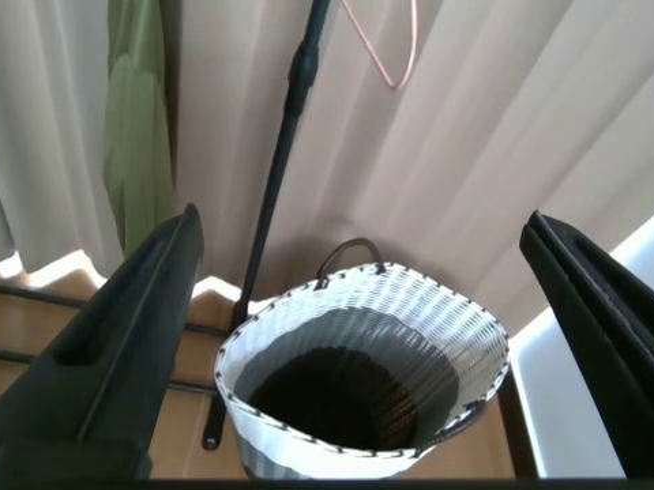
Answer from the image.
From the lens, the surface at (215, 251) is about 113.4 cm away.
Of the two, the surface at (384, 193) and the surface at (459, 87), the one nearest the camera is the surface at (459, 87).
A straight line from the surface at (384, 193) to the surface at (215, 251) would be 46.1 cm long.
